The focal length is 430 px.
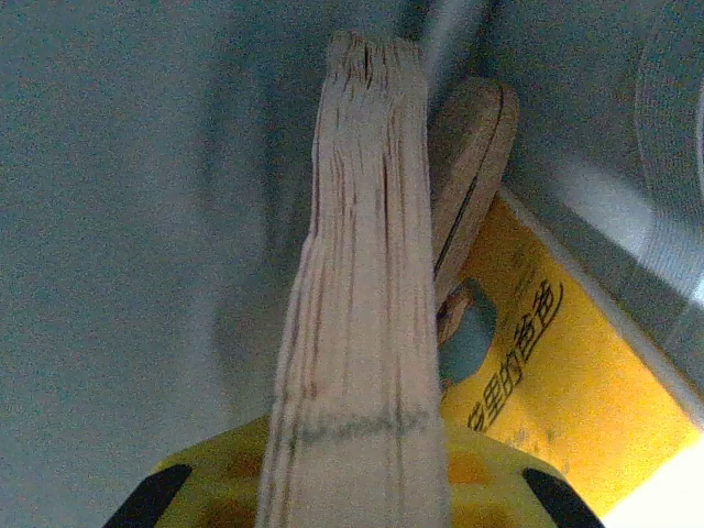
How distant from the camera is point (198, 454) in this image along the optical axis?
0.07m

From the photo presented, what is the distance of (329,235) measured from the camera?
0.06m

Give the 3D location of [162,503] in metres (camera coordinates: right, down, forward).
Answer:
(-0.024, 0.031, 0.056)

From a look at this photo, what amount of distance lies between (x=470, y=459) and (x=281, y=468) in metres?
0.03

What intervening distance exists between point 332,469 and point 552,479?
0.108ft

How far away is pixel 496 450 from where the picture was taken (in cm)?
6.9

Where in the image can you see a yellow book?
[550,352]

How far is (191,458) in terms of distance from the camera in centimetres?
6.6

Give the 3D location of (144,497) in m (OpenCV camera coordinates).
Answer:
(-0.027, 0.031, 0.056)

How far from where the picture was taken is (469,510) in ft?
0.19

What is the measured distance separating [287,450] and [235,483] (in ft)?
0.05

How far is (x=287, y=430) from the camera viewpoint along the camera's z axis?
5.3cm

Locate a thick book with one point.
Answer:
(363,330)

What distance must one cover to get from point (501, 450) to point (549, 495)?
0.039 ft

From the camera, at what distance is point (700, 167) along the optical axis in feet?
0.39

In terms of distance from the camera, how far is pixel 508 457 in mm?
67
